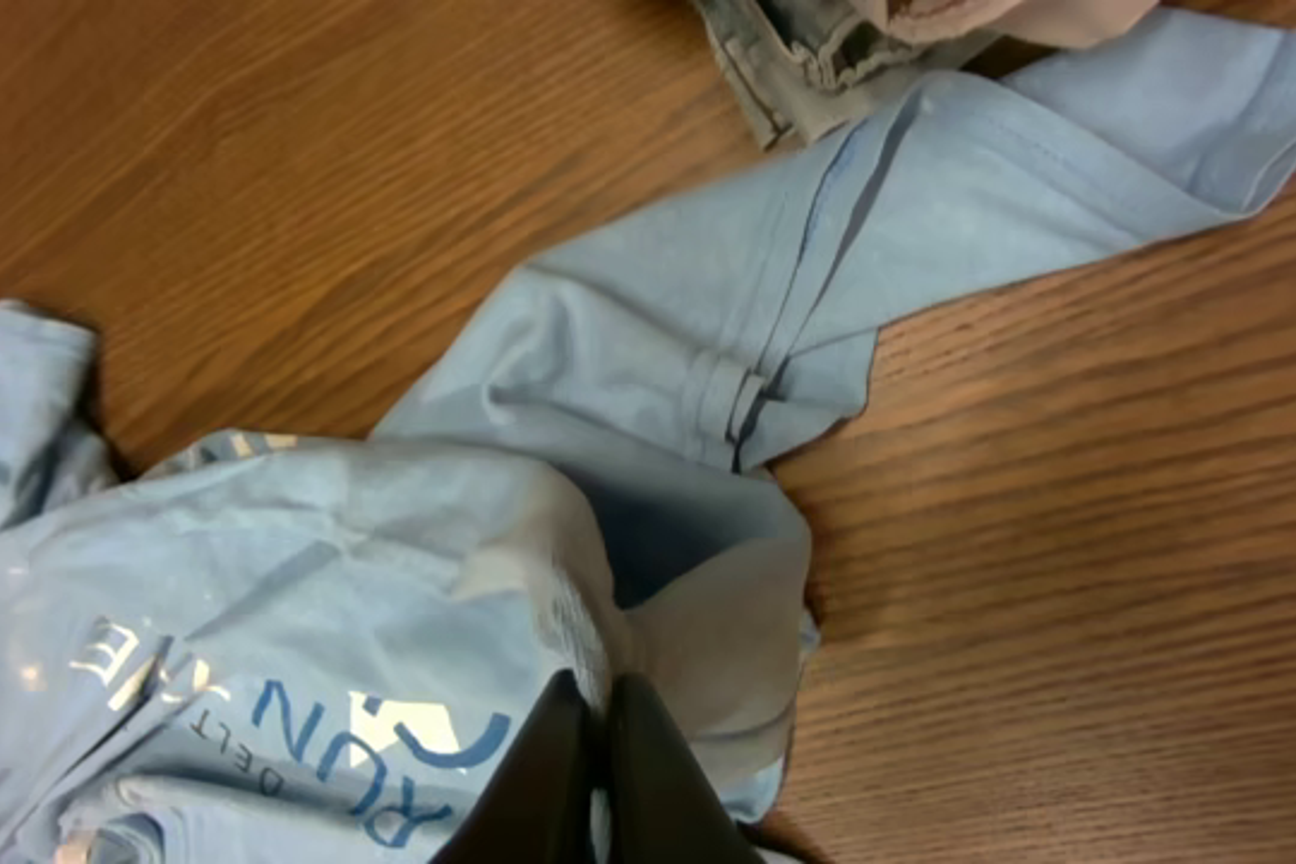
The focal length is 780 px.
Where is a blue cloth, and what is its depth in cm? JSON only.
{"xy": [265, 627], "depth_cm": 32.3}
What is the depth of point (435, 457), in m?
0.278
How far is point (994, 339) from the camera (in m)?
0.226
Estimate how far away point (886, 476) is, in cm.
24.0
